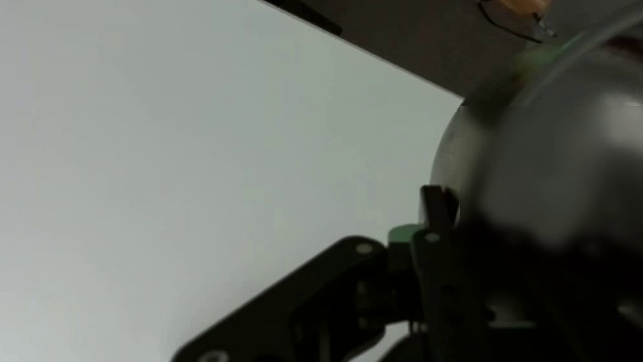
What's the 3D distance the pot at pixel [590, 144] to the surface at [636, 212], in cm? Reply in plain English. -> The distance of the pot at pixel [590, 144] from the surface at [636, 212] is about 4.1 cm.
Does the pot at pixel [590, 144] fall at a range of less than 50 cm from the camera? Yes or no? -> yes
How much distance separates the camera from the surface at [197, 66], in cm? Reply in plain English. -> The distance from the camera to the surface at [197, 66] is 30.4 cm.
